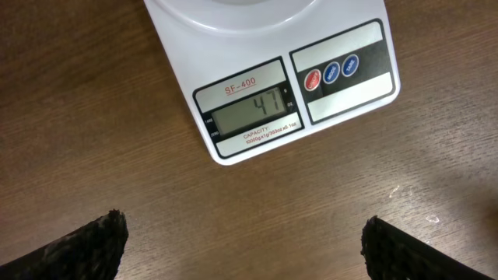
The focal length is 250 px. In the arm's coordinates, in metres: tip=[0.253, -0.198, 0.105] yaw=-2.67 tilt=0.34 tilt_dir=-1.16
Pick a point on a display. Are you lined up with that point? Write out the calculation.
Display: pixel (260, 107)
Going straight down, the gripper lands at: (245, 165)
Offset right in the picture ≈ 0.011 m
Offset up in the picture ≈ 0.047 m
Picture right, in the arm's axes = (cos(yaw), sin(yaw)) = (cos(-2.67), sin(-2.67)) = (-0.891, -0.454)
Picture up, in the arm's axes = (-sin(yaw), cos(yaw)) = (0.454, -0.891)
Move = offset right * picture right + offset up * picture up = 0.011 * (-0.891, -0.454) + 0.047 * (0.454, -0.891) = (0.012, -0.047) m
Goal = tip + move = (0.253, -0.198) + (0.012, -0.047) = (0.265, -0.245) m
Length of the move = sqrt(0.012^2 + (-0.047)^2) = 0.049 m
Lined up (within 0.02 m)? 0.049 >= 0.02, so no
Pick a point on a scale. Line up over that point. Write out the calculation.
Scale: pixel (284, 65)
Going straight down, the gripper lands at: (245, 165)
Offset right in the picture ≈ 0.027 m
Offset up in the picture ≈ 0.077 m
Picture right, in the arm's axes = (cos(yaw), sin(yaw)) = (cos(-2.67), sin(-2.67)) = (-0.891, -0.454)
Picture up, in the arm's axes = (-sin(yaw), cos(yaw)) = (0.454, -0.891)
Move = offset right * picture right + offset up * picture up = 0.027 * (-0.891, -0.454) + 0.077 * (0.454, -0.891) = (0.011, -0.081) m
Goal = tip + move = (0.253, -0.198) + (0.011, -0.081) = (0.264, -0.279) m
Length of the move = sqrt(0.011^2 + (-0.081)^2) = 0.082 m
Already lined up (within 0.02 m)? 0.082 >= 0.02, so no
